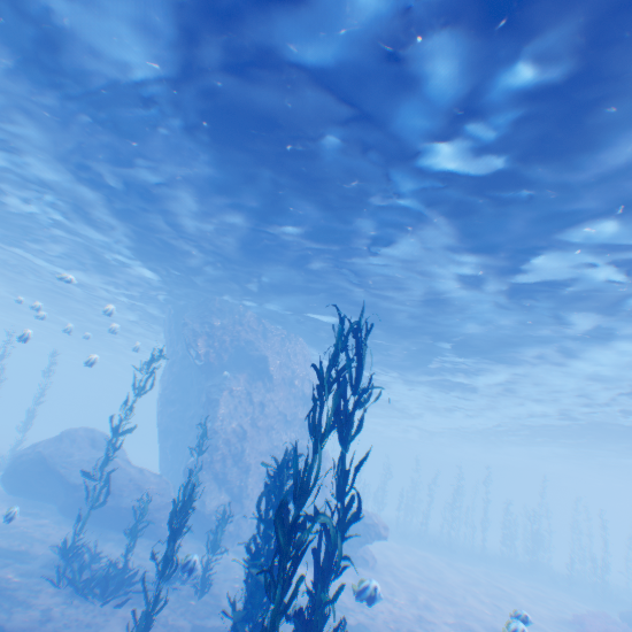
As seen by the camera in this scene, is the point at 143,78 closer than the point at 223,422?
Yes

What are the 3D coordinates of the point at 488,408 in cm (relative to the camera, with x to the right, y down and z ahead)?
(1525, 824, 3191)

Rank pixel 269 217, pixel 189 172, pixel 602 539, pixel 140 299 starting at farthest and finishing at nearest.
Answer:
pixel 602 539, pixel 140 299, pixel 269 217, pixel 189 172

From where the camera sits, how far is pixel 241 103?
31.3 feet

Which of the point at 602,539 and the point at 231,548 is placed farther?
the point at 602,539

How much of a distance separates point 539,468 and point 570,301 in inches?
2454

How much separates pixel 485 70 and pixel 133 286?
22.4 metres

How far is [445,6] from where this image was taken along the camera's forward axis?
674 centimetres

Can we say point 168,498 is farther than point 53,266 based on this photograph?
No

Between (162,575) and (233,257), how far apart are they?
1248 cm

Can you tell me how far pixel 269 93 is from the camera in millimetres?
9083

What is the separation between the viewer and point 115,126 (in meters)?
11.3

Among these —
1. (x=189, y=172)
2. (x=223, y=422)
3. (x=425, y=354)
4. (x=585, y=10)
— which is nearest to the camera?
(x=585, y=10)

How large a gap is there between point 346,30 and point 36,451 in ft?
70.6

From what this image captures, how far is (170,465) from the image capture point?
24407 millimetres

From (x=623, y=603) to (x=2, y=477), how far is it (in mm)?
43158

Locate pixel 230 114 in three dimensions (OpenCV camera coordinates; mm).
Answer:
(-2225, -5204, 9893)

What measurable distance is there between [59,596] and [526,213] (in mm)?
16733

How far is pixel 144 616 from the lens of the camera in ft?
24.5

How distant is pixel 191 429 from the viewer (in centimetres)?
2284

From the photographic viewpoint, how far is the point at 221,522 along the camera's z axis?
41.2 ft

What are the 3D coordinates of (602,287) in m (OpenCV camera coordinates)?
(9.99, -0.95, 12.84)

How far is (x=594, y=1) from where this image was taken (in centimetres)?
621
